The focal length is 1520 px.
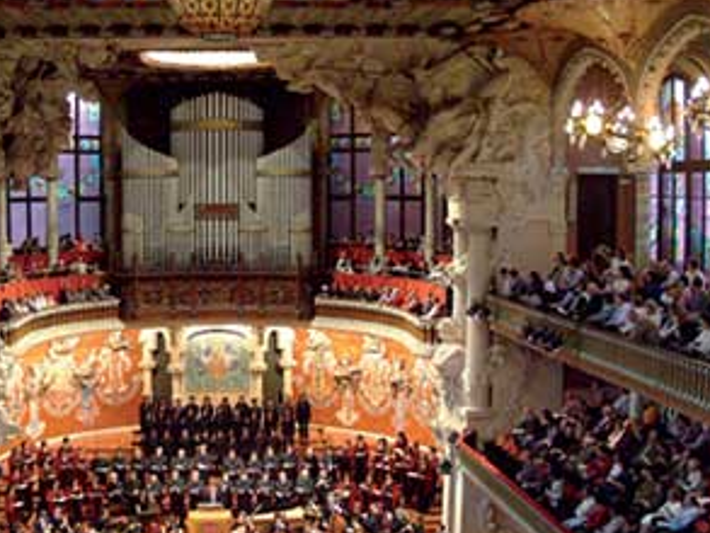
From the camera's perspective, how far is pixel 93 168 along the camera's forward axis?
129 ft

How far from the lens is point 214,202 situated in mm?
38932

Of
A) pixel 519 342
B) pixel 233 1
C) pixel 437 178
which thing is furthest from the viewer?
pixel 437 178

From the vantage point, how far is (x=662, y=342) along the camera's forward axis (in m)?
20.4

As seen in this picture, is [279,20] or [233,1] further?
[279,20]

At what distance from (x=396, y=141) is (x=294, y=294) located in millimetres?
4939

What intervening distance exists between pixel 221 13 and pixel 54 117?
16.5 metres

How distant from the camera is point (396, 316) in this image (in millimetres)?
35842

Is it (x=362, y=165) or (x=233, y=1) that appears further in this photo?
(x=362, y=165)

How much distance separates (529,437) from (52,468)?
10.2m

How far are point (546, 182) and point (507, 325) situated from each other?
4.04 metres

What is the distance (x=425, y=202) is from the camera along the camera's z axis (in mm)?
38469

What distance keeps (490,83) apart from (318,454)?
28.5ft

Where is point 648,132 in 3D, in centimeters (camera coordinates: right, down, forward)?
(438, -201, 2334)

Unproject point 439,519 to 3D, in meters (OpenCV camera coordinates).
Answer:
(1.76, 5.28, 31.82)

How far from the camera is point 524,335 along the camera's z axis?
2810 cm

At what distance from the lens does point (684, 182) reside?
32.7 m

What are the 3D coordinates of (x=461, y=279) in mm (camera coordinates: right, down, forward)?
(2249, 287, 32588)

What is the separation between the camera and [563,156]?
32.6 metres

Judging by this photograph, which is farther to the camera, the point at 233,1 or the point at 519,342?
the point at 519,342

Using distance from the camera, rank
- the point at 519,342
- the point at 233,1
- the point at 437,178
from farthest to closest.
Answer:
the point at 437,178 > the point at 519,342 > the point at 233,1

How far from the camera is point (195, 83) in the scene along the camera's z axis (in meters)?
39.0

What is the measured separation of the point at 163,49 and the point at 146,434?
367 inches
